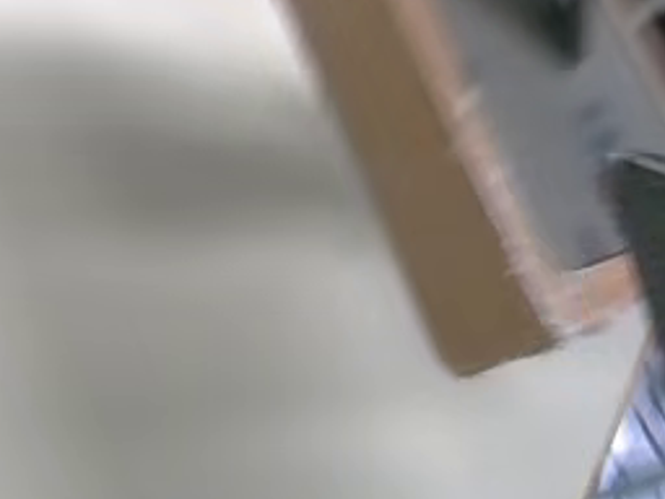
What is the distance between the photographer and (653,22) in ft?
0.96

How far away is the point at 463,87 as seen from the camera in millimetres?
181

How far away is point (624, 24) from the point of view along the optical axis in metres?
0.28

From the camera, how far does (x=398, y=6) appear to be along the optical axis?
177mm
